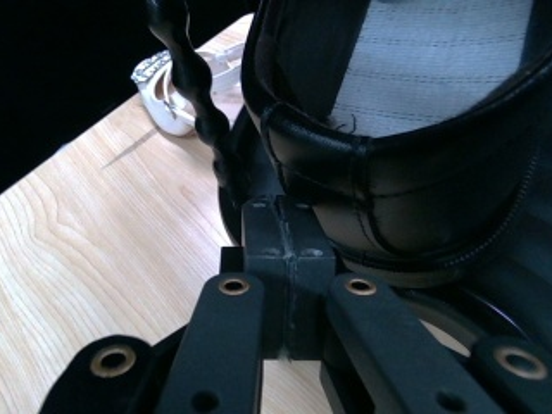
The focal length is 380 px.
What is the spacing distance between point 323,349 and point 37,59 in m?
0.574

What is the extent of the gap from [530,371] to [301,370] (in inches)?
8.21

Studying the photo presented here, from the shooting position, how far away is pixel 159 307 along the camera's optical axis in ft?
0.932

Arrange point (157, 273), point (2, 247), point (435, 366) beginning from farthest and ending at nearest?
point (2, 247) → point (157, 273) → point (435, 366)

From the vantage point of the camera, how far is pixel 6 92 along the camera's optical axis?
0.462m

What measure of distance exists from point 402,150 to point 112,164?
362mm

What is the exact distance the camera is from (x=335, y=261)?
0.266 feet

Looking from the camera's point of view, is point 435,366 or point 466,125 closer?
point 435,366

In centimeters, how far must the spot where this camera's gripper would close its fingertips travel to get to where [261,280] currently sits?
3.2

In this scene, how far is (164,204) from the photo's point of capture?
0.340 m

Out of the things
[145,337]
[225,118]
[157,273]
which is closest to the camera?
[225,118]

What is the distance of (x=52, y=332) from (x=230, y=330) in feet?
0.967

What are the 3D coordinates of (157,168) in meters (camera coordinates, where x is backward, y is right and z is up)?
(-0.367, -0.119, 0.039)

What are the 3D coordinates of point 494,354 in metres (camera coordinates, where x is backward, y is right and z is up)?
(-0.058, 0.032, -0.022)

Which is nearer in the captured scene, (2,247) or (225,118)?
(225,118)

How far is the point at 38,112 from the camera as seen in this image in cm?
49.7

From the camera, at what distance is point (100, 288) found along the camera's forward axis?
30.1 cm

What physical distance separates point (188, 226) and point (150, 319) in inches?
3.28

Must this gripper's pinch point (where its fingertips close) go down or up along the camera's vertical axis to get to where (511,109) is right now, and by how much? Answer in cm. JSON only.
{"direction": "up", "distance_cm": 2.5}

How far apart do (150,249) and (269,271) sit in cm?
25.7

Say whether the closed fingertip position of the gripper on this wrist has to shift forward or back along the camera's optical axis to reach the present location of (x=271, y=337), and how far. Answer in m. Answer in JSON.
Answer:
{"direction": "back", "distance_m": 0.029}

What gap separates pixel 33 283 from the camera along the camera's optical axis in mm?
314

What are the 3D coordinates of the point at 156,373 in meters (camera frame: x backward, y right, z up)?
(-0.054, -0.018, -0.025)

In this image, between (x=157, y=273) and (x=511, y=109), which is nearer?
(x=511, y=109)

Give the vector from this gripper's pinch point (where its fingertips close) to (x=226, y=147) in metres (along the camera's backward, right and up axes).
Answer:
(-0.073, -0.024, 0.036)

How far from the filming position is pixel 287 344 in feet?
0.278

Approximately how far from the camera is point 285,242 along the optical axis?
0.086 m
